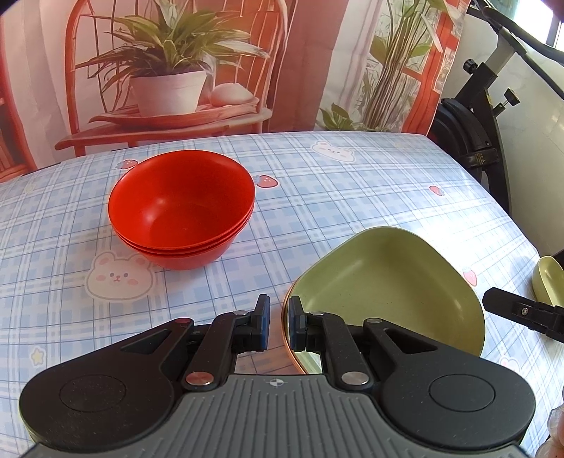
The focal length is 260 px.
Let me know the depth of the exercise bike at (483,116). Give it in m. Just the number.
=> 0.556
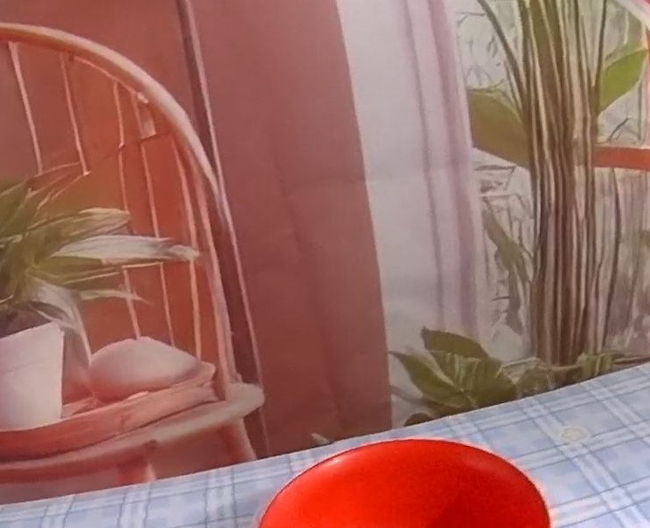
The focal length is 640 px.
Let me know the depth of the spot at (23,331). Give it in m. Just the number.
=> 0.478
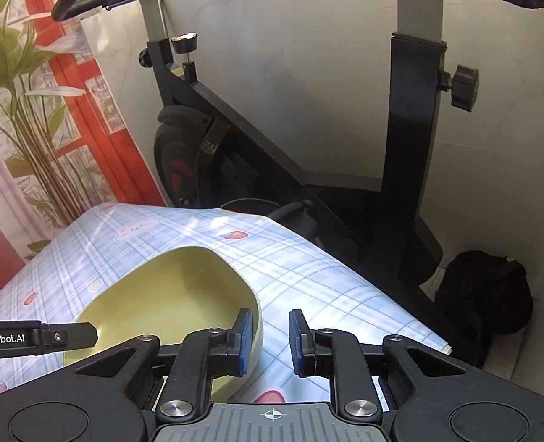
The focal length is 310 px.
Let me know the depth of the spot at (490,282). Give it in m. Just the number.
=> 0.558
